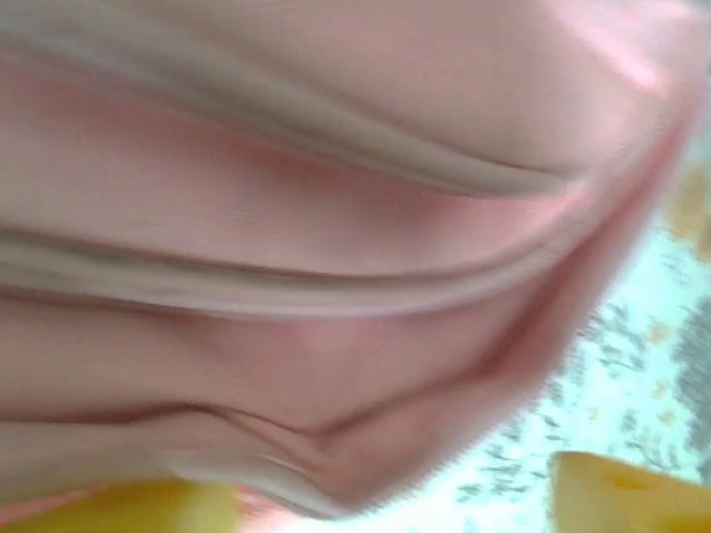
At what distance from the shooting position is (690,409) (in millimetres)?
404

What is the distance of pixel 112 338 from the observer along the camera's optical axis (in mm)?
116

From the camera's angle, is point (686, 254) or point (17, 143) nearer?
point (17, 143)

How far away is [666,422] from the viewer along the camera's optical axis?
38.6 cm

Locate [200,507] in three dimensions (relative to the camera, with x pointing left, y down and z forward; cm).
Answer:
(2.0, 3.1, 7.8)

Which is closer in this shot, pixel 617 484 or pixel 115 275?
pixel 617 484

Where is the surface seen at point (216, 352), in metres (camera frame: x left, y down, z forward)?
(0.029, 0.018, 0.128)

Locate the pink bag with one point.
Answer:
[270,197]

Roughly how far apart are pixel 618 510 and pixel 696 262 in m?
0.335

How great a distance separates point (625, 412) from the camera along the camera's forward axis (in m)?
0.350

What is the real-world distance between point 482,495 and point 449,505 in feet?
0.071

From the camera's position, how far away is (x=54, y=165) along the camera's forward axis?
14.5cm

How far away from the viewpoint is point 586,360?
31.1cm

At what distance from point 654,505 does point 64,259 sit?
3.95 inches

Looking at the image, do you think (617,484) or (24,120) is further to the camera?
(24,120)

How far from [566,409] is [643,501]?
0.256 metres

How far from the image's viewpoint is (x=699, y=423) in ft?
1.374

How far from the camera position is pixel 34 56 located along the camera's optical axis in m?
0.137
